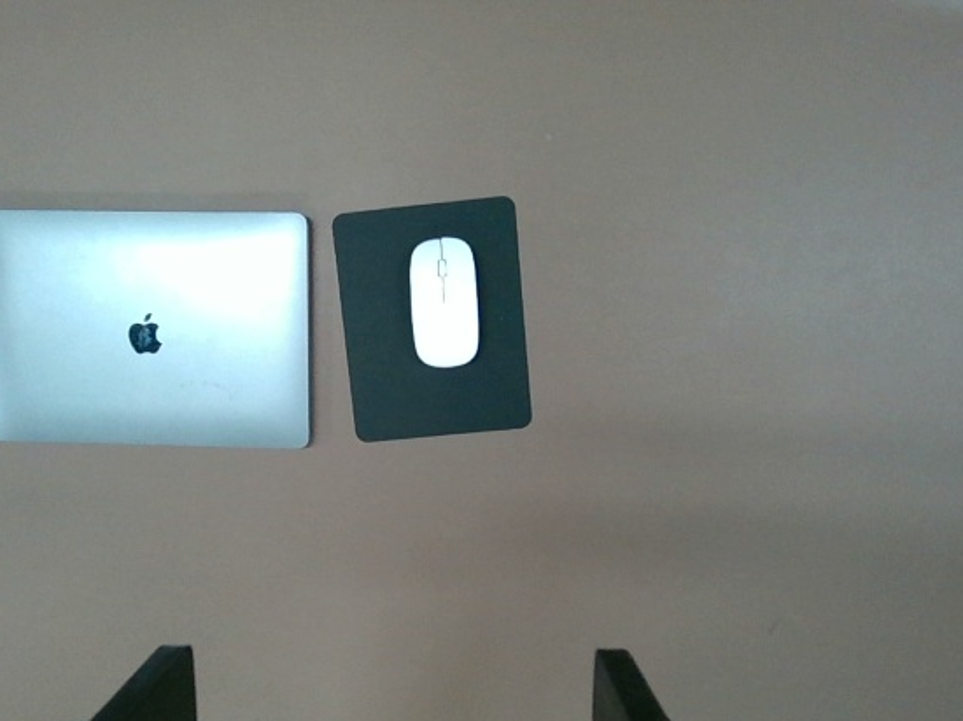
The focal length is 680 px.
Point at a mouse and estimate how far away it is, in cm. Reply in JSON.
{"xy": [443, 272], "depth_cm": 60.0}
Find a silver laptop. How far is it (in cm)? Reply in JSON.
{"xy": [140, 328], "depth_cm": 62.0}
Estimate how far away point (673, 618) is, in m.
0.656
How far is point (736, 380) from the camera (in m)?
0.619
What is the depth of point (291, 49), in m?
0.588
